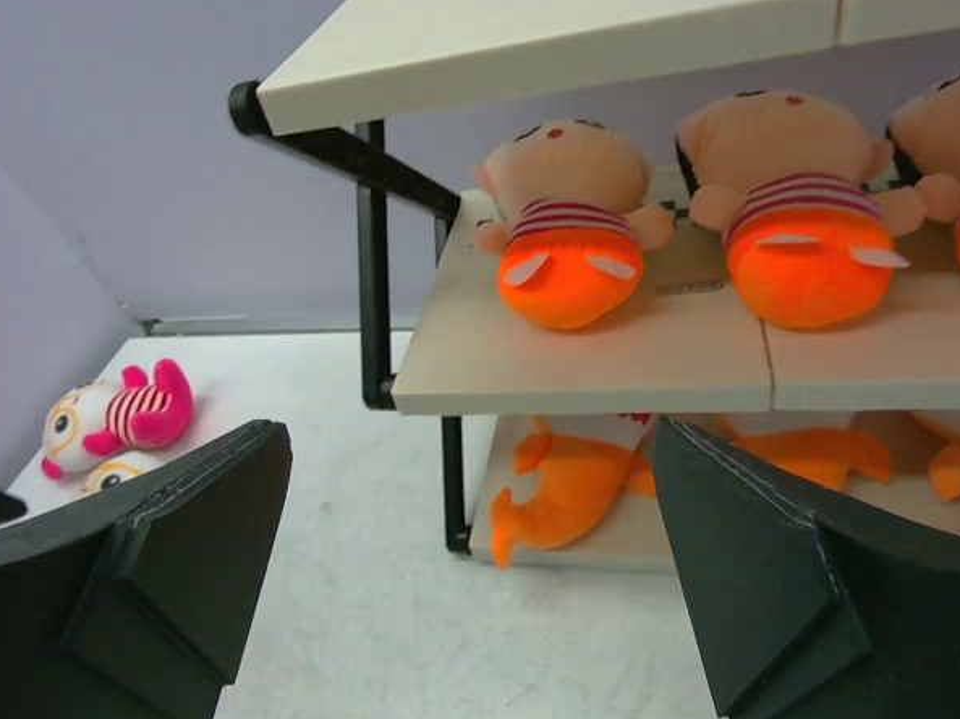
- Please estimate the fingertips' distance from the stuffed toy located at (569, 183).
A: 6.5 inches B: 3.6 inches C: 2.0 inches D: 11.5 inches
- D: 11.5 inches
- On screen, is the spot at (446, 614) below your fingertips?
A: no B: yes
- B: yes
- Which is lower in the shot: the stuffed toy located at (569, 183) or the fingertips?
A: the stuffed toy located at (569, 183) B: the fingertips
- B: the fingertips
